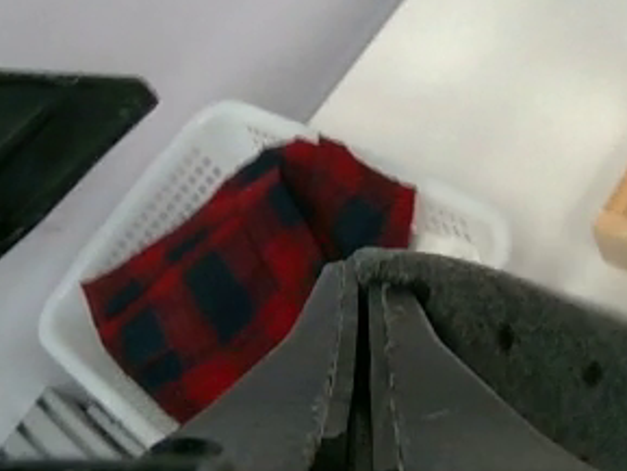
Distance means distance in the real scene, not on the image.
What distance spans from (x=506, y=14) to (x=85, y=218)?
44.3 cm

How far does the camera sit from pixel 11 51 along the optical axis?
711 mm

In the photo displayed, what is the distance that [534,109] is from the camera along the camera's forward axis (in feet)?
2.472

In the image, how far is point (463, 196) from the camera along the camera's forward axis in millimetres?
666

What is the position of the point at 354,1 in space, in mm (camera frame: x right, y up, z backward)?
(41, 251, -945)

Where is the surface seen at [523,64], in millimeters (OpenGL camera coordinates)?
(189, 155, -790)

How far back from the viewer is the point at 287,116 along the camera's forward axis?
92.5 centimetres

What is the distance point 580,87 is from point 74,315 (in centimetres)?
48.0

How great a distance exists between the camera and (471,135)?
0.768 meters

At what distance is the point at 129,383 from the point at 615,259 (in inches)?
15.33

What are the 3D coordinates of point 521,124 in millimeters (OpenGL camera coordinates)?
(177, 95, -750)

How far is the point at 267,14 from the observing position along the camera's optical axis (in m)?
0.871

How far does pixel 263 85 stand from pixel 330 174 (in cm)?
22.0

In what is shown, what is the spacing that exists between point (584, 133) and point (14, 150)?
1.697 ft

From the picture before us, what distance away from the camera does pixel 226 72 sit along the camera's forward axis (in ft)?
2.821

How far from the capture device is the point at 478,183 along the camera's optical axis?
735mm

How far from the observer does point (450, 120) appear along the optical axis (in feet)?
2.596
